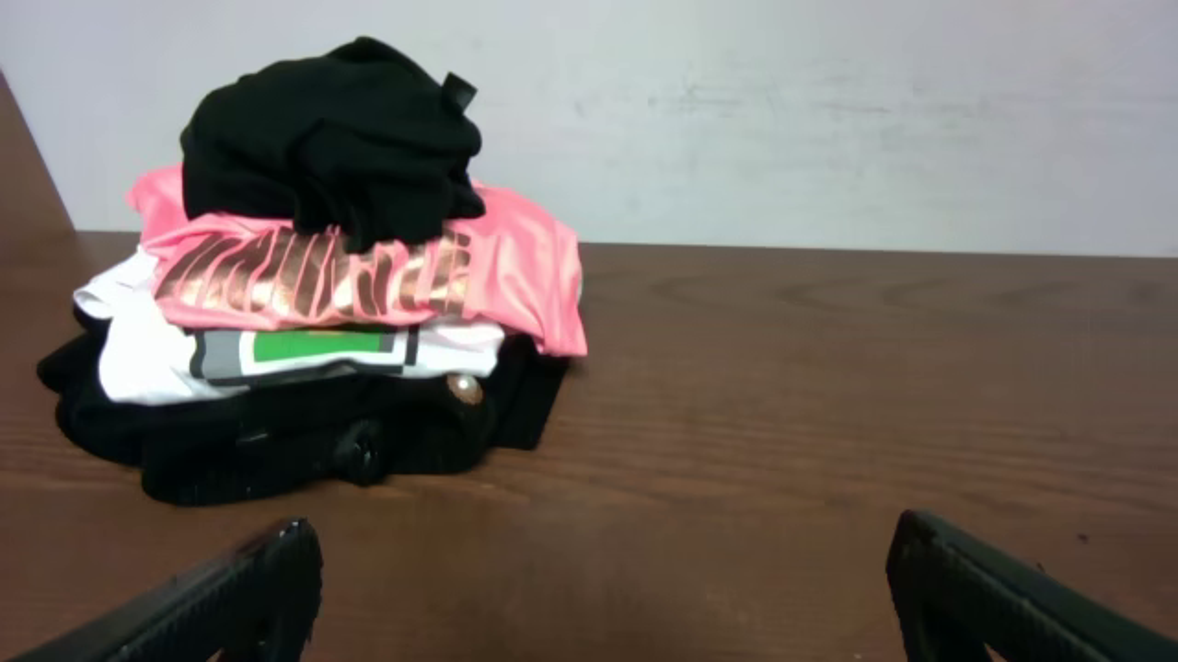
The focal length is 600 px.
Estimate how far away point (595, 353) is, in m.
0.445
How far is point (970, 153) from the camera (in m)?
0.568
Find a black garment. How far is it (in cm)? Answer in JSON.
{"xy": [328, 144], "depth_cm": 29.2}
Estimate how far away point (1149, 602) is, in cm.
27.7
